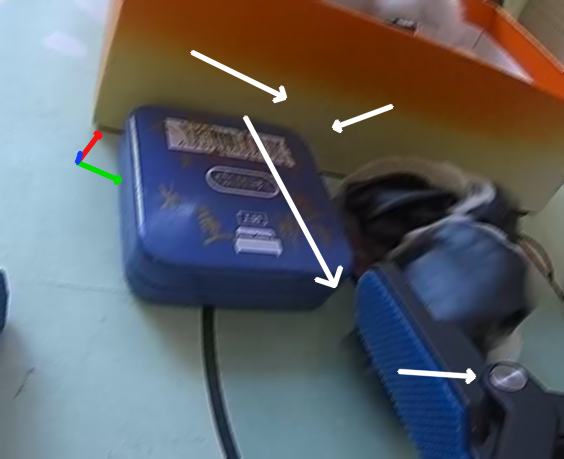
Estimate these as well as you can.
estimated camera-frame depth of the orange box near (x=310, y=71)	6.6 inches
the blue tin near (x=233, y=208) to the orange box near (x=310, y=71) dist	2.2 inches
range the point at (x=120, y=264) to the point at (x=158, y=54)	2.6 inches
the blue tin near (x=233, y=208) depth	5.7 inches
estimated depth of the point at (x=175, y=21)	5.7 inches
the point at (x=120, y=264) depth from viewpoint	5.6 inches
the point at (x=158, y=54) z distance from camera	6.0 inches
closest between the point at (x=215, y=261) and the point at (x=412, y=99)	the point at (x=215, y=261)
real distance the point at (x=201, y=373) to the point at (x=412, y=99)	4.7 inches
